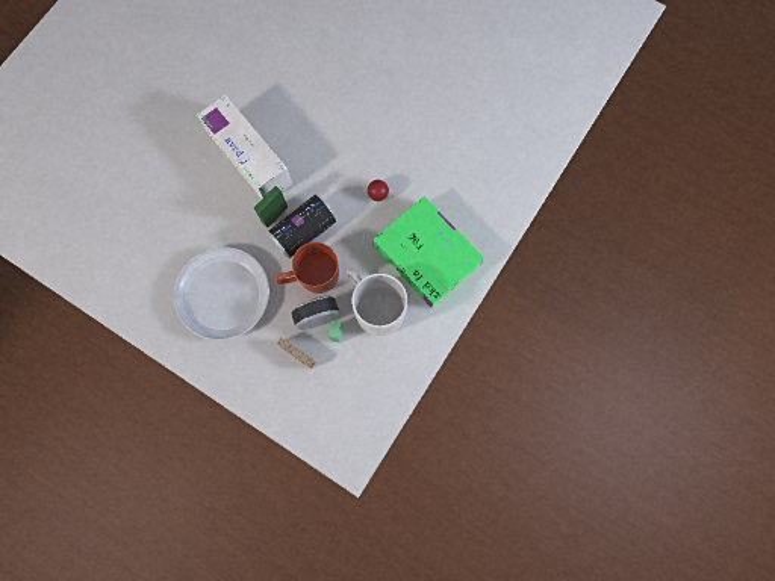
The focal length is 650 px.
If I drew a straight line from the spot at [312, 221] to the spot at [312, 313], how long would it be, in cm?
18.1
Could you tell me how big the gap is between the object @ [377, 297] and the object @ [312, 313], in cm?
2.6
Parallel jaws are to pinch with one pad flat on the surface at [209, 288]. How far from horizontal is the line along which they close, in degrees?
90
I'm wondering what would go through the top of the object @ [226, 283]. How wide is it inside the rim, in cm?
17.3
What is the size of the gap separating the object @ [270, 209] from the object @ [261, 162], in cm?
1.9
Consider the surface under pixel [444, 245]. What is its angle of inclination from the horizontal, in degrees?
0
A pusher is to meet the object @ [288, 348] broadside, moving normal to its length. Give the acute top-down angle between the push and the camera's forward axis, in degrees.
35
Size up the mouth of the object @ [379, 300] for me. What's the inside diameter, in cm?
9.0
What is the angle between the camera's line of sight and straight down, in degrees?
13
